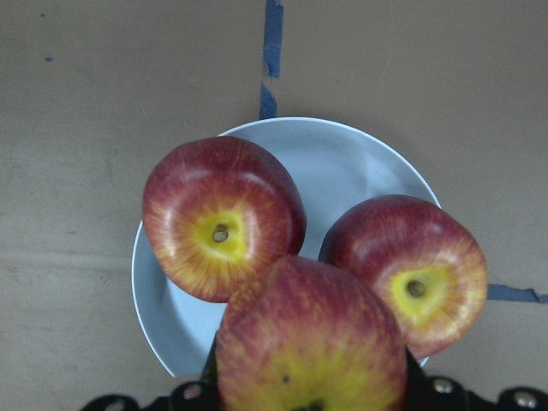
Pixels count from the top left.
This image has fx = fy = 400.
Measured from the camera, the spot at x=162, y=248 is 16.8cm away.
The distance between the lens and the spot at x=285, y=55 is 22.0cm.
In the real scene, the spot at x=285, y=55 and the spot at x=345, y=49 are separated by 3.3cm, point to point.
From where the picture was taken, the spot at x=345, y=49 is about 21.9cm away.
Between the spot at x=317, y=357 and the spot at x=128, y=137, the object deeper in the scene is the spot at x=128, y=137.
